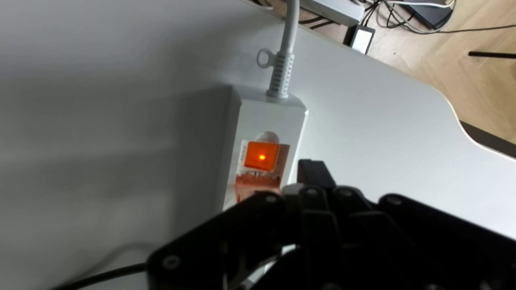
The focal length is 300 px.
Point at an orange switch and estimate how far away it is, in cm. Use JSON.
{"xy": [262, 151], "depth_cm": 20.4}
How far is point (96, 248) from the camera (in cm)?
25.9
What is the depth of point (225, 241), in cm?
9.4
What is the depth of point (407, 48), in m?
1.044
